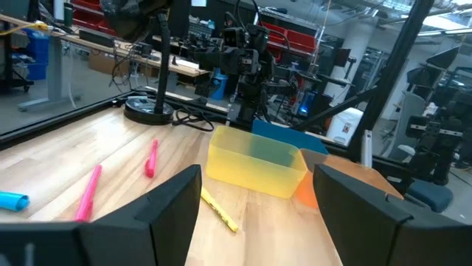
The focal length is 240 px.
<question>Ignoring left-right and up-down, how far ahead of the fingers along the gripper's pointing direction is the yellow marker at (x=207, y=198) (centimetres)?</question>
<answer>around 22.5 centimetres</answer>
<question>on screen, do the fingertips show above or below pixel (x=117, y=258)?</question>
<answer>above</answer>
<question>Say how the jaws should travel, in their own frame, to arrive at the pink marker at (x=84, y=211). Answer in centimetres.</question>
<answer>left 19.8 centimetres, down 13.0 centimetres, forward 14.2 centimetres</answer>
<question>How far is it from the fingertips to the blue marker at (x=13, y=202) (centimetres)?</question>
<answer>around 31.3 centimetres</answer>
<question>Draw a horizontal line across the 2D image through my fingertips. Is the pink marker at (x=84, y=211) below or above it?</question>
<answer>below</answer>
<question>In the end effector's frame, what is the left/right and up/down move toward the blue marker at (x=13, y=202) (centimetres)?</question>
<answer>left 26.5 centimetres, down 10.7 centimetres</answer>
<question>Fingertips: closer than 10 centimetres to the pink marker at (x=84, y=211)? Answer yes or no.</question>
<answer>no</answer>
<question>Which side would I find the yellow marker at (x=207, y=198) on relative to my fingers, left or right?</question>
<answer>left</answer>
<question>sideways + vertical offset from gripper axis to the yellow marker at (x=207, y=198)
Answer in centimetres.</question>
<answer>left 5.9 centimetres, down 16.8 centimetres</answer>
